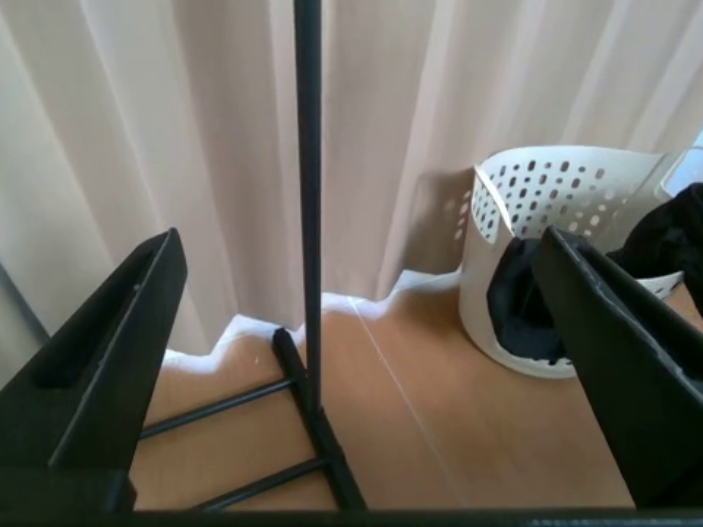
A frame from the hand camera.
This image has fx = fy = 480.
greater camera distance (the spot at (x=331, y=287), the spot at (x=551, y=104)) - the spot at (x=331, y=287)
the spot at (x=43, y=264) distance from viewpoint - 0.633 metres
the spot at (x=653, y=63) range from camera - 0.907 metres
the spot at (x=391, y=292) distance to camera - 1.120 metres
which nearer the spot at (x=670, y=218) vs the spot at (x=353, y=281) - the spot at (x=670, y=218)
